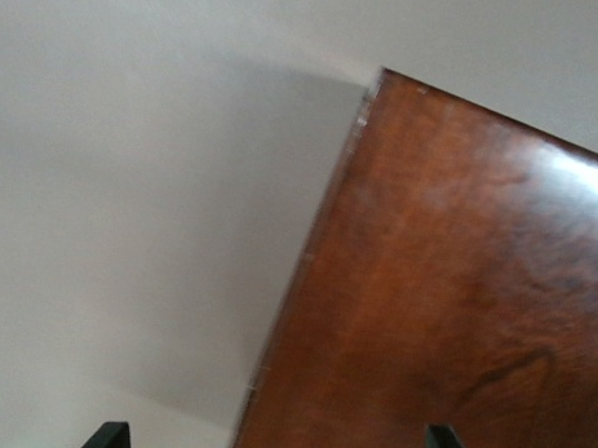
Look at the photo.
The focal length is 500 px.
nearer the camera, the point at <568, 207> or the point at <61, 351> = the point at <568, 207>
the point at <568, 207> → the point at <134, 131> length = 400 mm
distance from the point at <428, 224> to the point at <61, 351> = 473 mm
the point at <302, 248>–the point at <382, 165> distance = 245 mm
the point at <428, 224> observed depth = 289 mm
depth diff the point at <302, 248> - the point at <382, 165> = 234 mm
the point at <134, 131> depth from viewpoint = 511 mm
